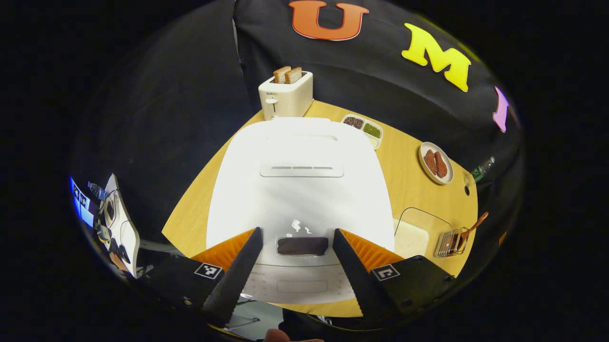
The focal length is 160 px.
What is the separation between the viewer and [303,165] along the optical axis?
0.602 feet

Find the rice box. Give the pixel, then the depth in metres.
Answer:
[418, 232], 0.282 metres

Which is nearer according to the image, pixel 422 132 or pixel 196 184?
pixel 196 184

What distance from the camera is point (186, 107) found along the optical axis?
434 millimetres

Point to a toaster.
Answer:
(285, 97)

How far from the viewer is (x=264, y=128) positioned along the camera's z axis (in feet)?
0.704

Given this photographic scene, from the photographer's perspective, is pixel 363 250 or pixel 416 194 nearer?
pixel 363 250

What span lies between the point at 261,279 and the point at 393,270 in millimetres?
123

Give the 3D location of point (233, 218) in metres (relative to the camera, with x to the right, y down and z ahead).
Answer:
(-0.076, 0.056, 0.145)

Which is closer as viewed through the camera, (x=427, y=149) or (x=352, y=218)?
(x=352, y=218)

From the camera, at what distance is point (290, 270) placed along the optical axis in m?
0.123

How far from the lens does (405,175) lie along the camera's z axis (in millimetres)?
388

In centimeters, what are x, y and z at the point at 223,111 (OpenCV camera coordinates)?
(-38.7, -34.3, 60.9)

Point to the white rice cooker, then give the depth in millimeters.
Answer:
[299, 166], 182 millimeters

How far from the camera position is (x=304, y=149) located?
0.197 metres

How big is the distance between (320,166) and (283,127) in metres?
0.091

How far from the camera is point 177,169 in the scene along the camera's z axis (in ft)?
1.865

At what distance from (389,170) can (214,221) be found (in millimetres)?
443

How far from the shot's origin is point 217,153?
398 mm

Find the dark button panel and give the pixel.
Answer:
(303, 246)

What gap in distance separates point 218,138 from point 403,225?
0.878 meters
